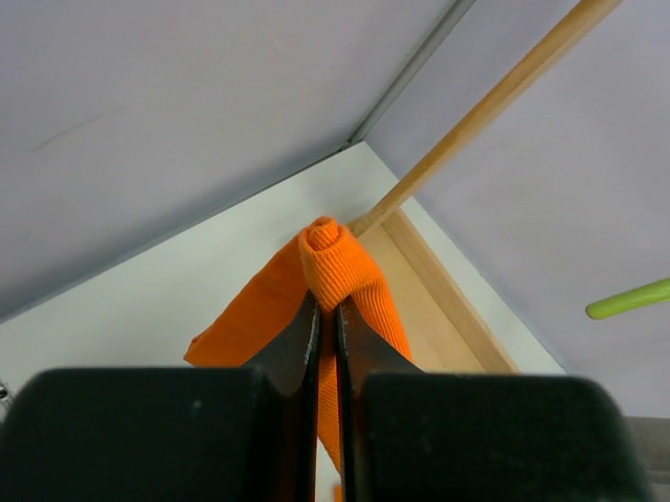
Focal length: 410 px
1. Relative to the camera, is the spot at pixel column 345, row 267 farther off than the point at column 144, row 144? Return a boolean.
False
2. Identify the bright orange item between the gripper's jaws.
It is a piece of orange ribbed fabric, bunched up where it is gripped.
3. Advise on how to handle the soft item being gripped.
Keep a firm pinch on the fabric and move it slowly so it doesn't slip out or snag on the wooden parts nearby.
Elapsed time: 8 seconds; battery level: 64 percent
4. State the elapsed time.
8 seconds
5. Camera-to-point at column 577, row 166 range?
661 millimetres
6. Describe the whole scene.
A dark two-fingered gripper holds a bunched orange cloth over a white surface with a light wooden object on it. A long wooden bar runs toward the upper right, and a green rod-like object pokes in from the right edge. Plain pale grey panels form the background.
